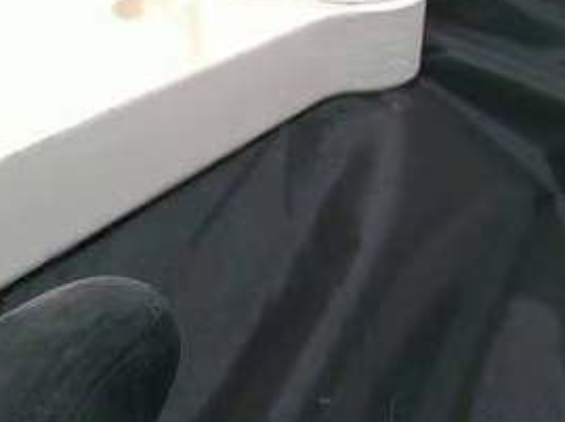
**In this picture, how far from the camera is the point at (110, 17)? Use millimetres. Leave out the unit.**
387

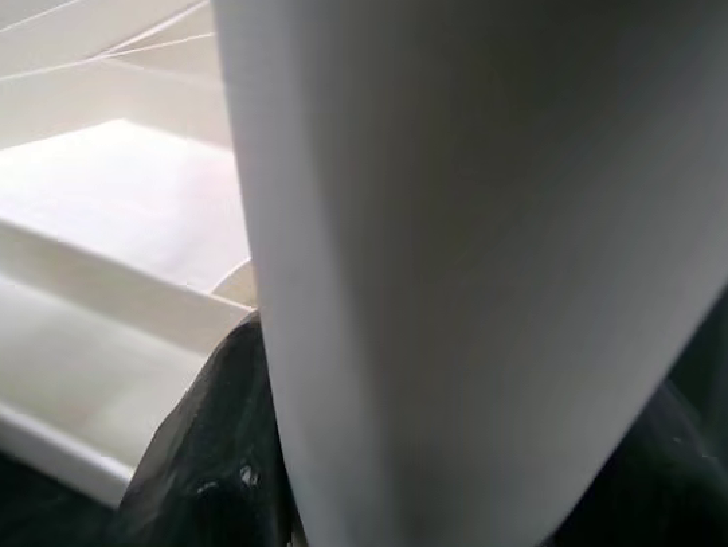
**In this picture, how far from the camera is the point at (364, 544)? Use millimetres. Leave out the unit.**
63

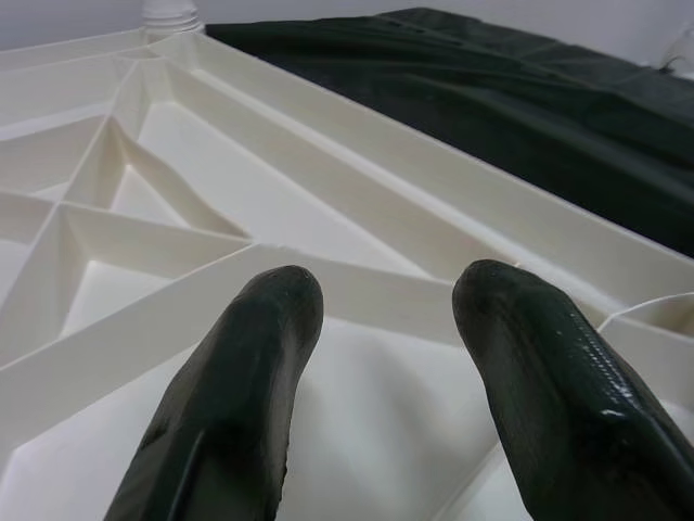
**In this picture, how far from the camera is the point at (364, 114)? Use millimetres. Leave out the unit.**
238

